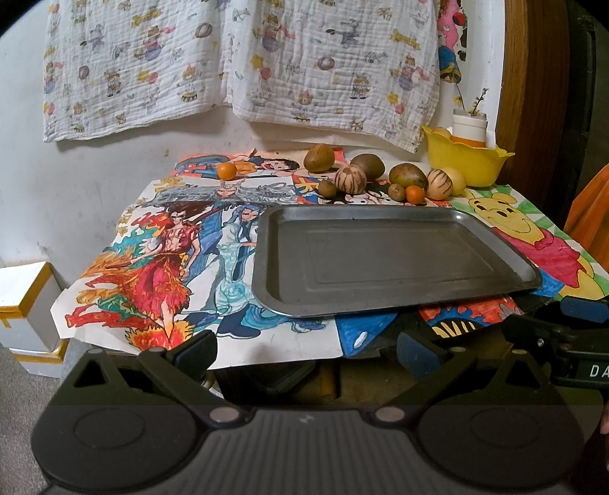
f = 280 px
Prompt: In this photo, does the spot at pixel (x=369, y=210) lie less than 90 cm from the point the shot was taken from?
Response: yes

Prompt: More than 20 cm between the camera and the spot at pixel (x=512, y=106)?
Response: yes

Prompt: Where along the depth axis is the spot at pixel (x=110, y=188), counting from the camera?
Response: 56.8 cm

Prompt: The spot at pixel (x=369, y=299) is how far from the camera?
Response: 21.2 cm

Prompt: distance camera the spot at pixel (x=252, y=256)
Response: 28.3 cm

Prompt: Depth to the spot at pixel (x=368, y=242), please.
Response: 31.6 cm

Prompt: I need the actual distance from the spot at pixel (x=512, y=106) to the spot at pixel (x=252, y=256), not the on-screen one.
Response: 67.9 cm

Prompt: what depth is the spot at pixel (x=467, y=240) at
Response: 32.8 cm

